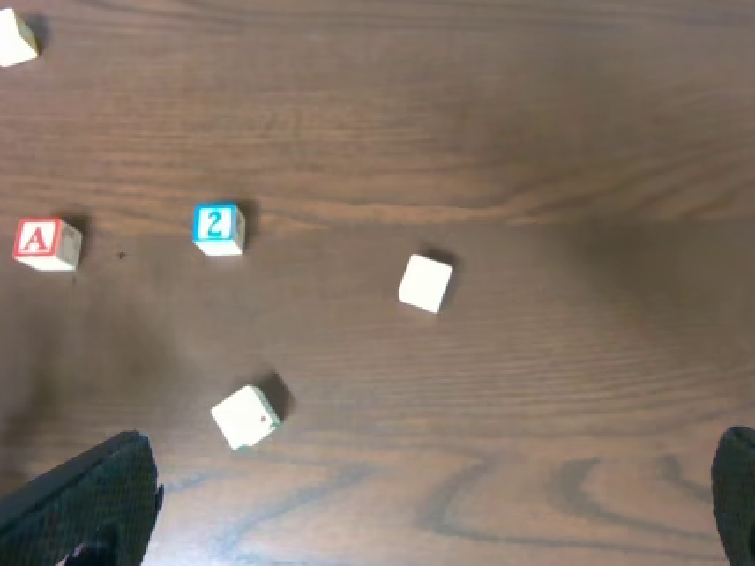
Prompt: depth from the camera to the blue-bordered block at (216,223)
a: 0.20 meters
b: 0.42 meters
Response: b

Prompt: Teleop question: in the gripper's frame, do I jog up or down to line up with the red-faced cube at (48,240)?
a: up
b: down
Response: b

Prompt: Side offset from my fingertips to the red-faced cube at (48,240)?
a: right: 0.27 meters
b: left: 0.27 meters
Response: b

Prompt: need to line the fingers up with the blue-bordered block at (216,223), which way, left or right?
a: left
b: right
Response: a

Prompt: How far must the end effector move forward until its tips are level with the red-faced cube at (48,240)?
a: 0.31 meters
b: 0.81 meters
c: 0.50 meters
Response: a

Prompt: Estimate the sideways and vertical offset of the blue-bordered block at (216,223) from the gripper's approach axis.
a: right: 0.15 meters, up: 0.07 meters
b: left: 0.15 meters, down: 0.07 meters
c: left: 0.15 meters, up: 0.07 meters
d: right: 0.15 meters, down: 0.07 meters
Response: b

